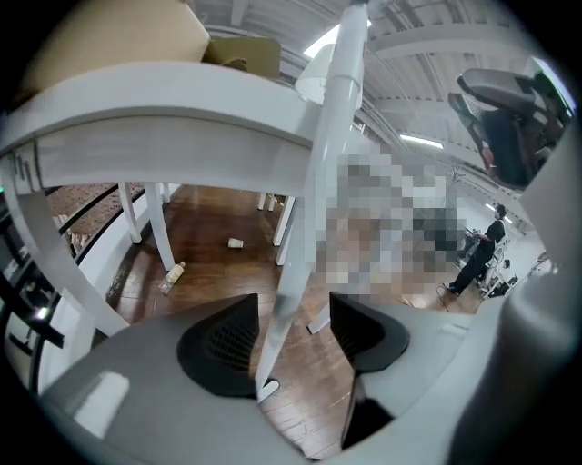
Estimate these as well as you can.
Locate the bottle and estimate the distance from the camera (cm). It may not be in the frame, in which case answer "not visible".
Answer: (172, 277), 58.9 centimeters
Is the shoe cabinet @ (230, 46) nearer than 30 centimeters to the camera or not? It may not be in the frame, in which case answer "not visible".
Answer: not visible
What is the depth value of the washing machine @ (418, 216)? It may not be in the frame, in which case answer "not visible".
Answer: not visible
